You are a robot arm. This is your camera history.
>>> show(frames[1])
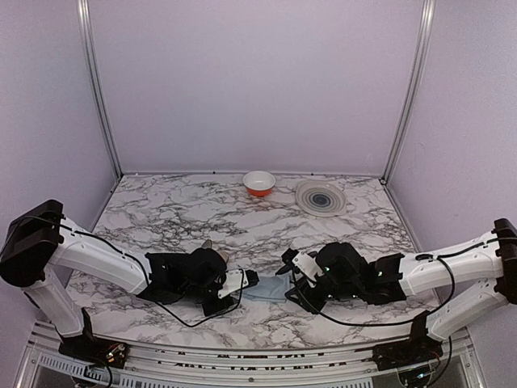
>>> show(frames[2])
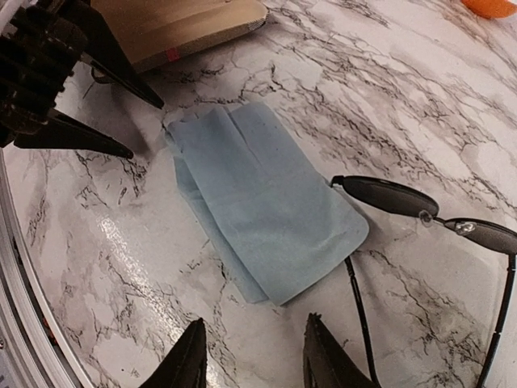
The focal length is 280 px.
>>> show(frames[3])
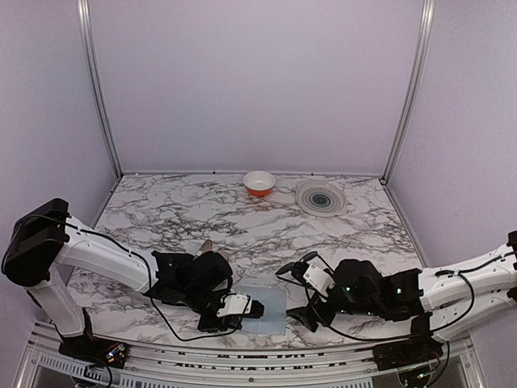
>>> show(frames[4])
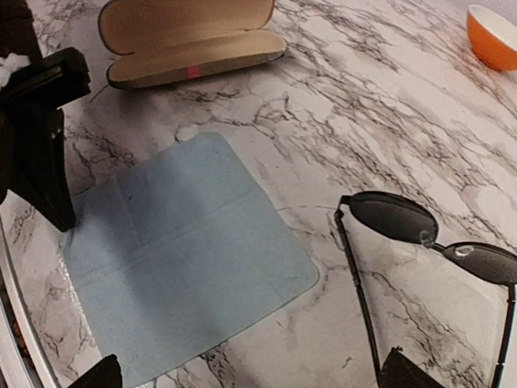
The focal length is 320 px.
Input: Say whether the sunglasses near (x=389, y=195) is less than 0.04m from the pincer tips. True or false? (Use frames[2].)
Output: false
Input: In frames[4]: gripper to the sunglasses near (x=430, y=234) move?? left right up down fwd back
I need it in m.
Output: The arm brings its fingertips to the sunglasses near (x=430, y=234) by translating the gripper 0.107m to the right, 0.006m up and 0.084m forward.
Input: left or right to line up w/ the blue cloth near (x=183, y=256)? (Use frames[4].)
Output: Relative to my fingers, the blue cloth near (x=183, y=256) is on my left.
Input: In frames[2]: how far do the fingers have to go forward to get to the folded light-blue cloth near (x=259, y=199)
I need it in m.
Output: Along where the gripper points, the separation between its tips and the folded light-blue cloth near (x=259, y=199) is 0.089m.
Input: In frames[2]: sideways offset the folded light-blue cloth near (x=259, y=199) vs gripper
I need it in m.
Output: For the fingers to line up with the folded light-blue cloth near (x=259, y=199), the hand should shift 0.004m to the right.
